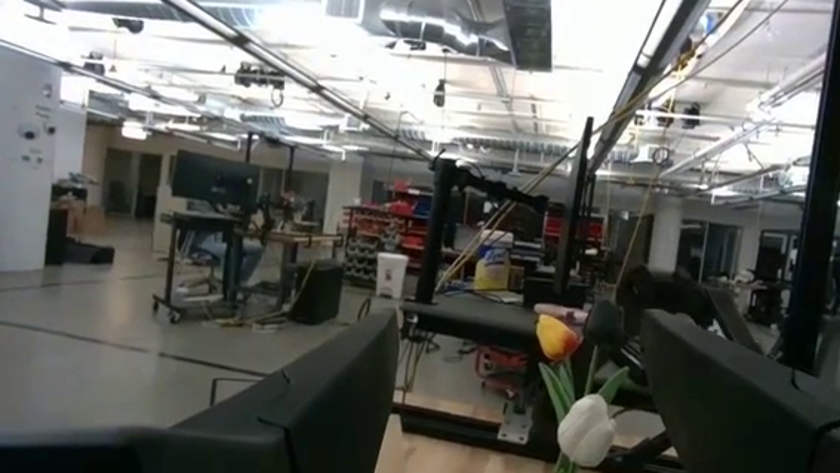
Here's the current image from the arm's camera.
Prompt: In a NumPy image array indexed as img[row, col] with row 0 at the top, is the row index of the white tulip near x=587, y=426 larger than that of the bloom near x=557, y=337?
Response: yes

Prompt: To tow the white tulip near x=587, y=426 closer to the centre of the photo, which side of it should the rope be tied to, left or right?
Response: left

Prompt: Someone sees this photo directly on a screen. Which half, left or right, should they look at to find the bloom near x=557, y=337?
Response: right

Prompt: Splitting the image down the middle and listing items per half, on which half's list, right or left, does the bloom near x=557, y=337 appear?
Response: right

